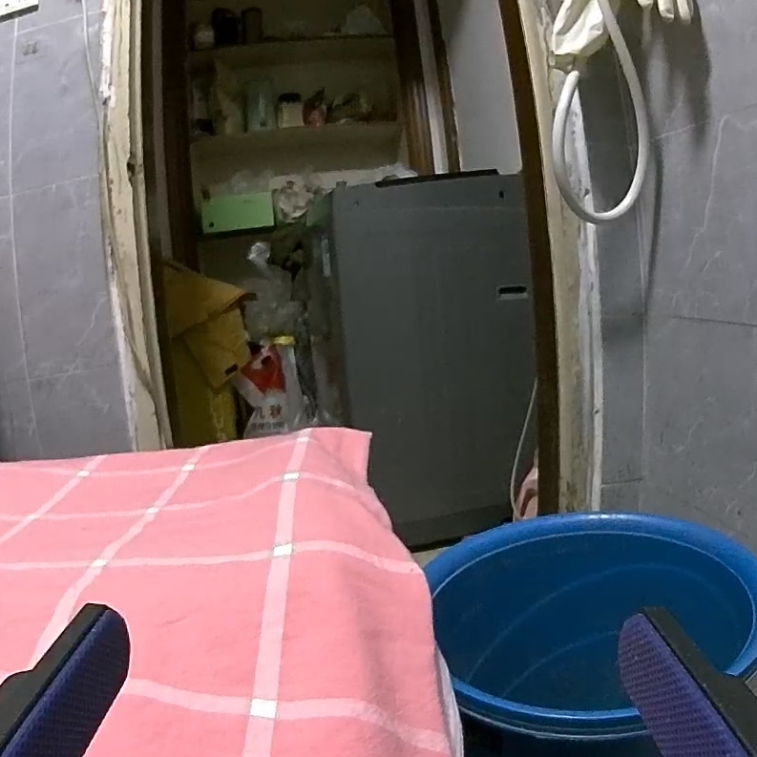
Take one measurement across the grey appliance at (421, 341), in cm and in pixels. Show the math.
Real span ≈ 83.8 cm
Opposite edges: (415, 178), (430, 544)
Apparent span = sqrt((430 - 415)^2 + (544 - 178)^2) = 366 px
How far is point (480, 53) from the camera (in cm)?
144.8
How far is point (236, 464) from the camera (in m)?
0.485
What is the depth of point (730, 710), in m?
0.070
